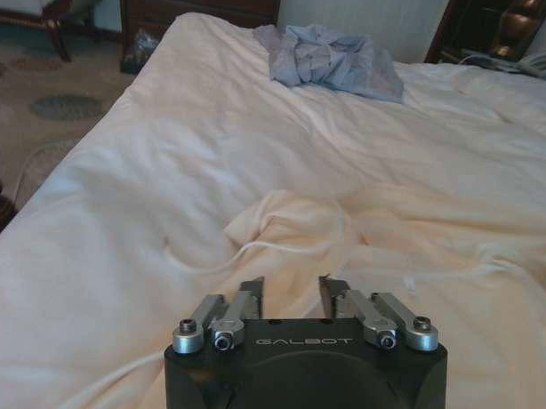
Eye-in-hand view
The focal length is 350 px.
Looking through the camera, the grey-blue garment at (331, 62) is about 92.7cm away.
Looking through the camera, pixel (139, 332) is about 29.1cm away.
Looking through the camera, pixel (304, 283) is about 34.1cm away.
